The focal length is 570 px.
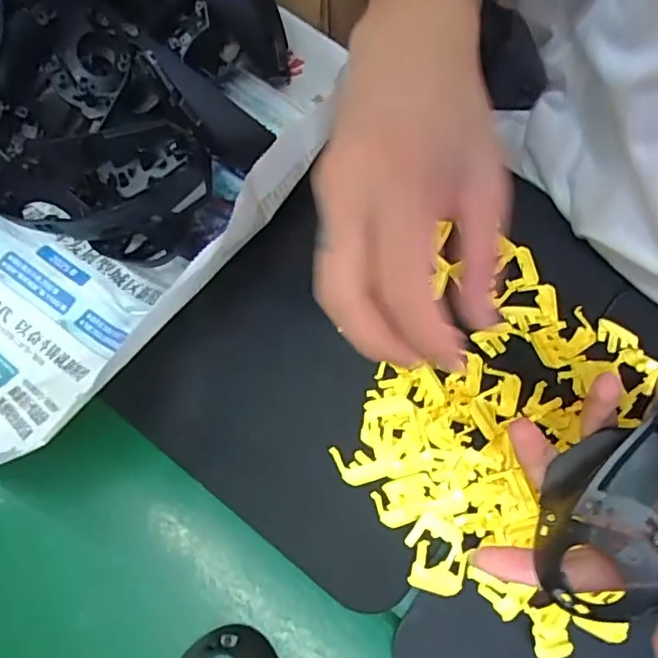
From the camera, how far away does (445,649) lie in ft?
0.963

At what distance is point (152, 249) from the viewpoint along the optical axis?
386mm

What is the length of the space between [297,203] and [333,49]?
15.8 cm

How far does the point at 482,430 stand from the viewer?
0.333 metres

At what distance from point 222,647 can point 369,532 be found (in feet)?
0.325

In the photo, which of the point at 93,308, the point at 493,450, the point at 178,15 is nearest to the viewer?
the point at 493,450

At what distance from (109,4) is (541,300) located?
0.333 m

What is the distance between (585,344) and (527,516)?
0.123 metres

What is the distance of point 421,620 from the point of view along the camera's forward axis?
11.71 inches

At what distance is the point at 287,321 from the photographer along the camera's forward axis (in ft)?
1.240

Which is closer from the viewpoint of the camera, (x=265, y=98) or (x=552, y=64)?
(x=552, y=64)

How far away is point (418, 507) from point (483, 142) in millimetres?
195

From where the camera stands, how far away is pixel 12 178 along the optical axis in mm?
332

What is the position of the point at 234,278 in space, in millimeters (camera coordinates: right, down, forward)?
(-59, -31, 372)

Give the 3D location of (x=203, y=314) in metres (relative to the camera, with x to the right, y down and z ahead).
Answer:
(-0.077, -0.008, 0.363)

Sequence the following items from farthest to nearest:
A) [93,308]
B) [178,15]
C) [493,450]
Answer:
[178,15]
[93,308]
[493,450]

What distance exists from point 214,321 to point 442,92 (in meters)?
0.196

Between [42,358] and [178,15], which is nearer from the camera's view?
[42,358]

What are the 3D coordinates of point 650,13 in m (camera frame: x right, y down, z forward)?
(0.139, -0.135, 0.242)

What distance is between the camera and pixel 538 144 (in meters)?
0.405

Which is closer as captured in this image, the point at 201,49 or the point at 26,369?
the point at 26,369

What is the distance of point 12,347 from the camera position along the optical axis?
1.201 ft

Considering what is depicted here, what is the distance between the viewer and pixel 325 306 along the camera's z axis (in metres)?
0.221
